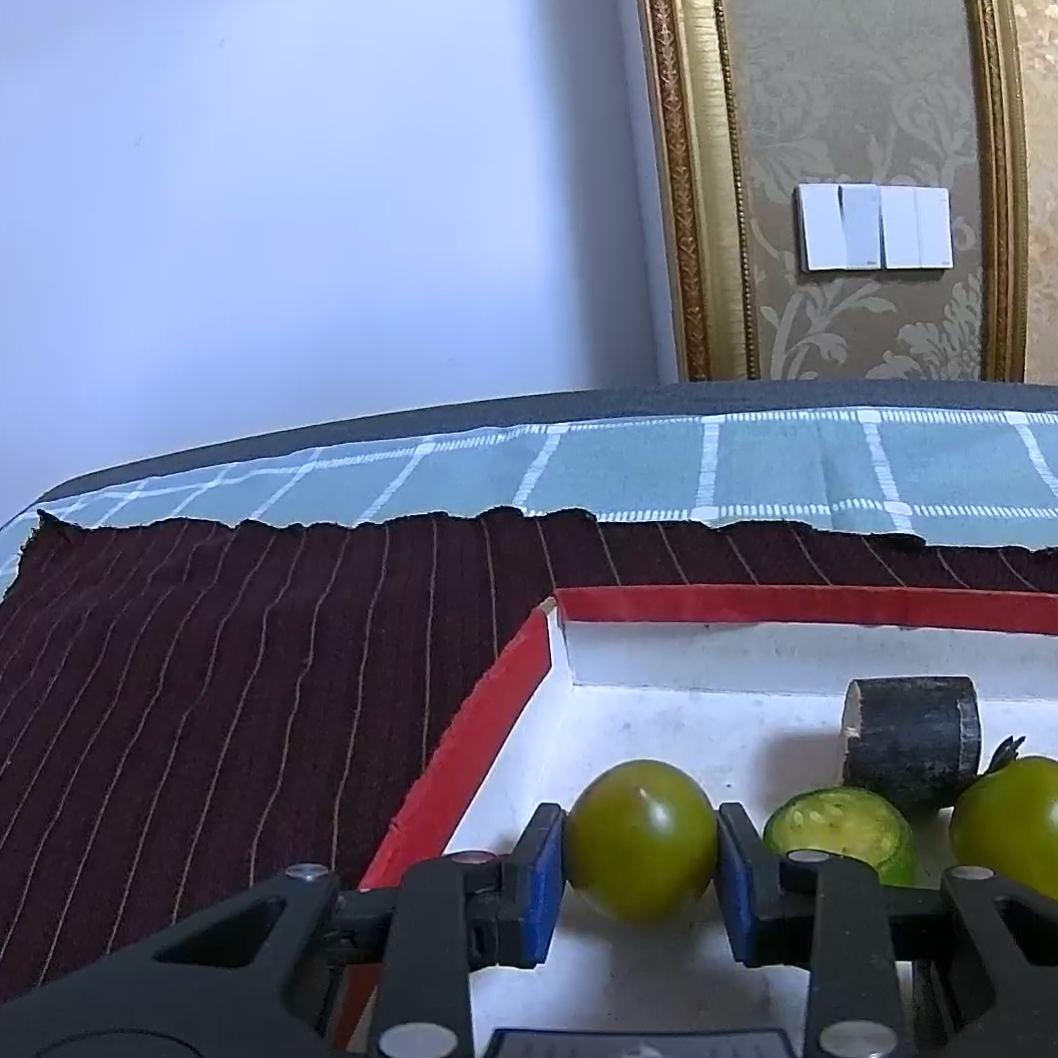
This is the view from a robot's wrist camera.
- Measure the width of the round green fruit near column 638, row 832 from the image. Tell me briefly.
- The round green fruit near column 638, row 832: about 3.0 cm.
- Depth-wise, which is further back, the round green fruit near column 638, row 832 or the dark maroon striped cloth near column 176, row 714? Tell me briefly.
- The dark maroon striped cloth, by depth.
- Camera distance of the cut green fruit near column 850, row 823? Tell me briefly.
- About 14.8 cm.
